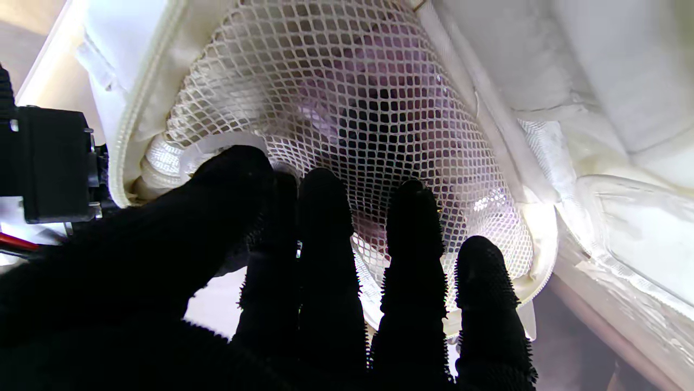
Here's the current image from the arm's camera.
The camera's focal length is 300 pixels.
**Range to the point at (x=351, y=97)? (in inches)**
Along the camera's viewing axis, the point at (x=351, y=97) is 4.2 inches out.

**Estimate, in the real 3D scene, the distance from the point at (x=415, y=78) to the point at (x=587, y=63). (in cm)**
The point at (x=415, y=78) and the point at (x=587, y=63) sit about 4.9 centimeters from each other.

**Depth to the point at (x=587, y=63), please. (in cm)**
The camera sees the point at (x=587, y=63) at a depth of 8.4 centimeters.

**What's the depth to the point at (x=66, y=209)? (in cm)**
Along the camera's viewing axis, the point at (x=66, y=209) is 10.2 centimeters out.

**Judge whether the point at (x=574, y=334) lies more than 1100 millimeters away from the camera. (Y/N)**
N

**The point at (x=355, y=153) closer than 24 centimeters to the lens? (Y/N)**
Y

